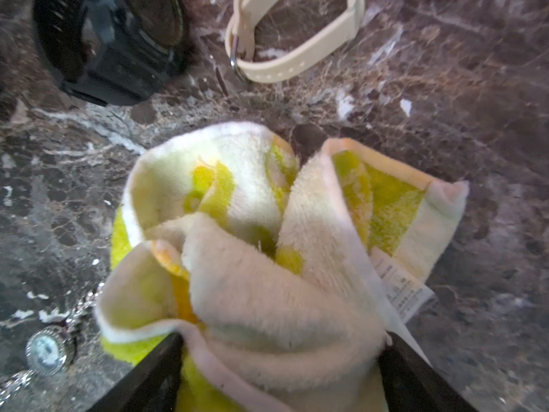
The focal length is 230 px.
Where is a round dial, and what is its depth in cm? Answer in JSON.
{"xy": [50, 348], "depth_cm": 14.0}
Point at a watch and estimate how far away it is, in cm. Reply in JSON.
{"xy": [109, 46], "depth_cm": 9.6}
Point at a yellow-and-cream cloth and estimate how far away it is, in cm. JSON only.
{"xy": [226, 182], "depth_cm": 9.6}
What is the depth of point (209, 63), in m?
0.130
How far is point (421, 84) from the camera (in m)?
0.117
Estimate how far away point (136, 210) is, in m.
0.102
